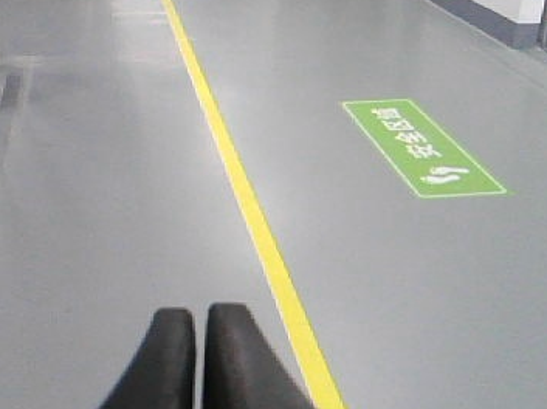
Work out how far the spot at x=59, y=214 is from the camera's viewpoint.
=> 2002 mm
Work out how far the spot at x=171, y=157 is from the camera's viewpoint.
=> 2360 mm
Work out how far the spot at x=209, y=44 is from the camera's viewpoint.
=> 3445 mm
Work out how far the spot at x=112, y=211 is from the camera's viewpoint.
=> 2035 mm
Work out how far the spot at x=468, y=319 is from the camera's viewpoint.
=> 1712 mm
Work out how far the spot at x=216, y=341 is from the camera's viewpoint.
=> 104 mm
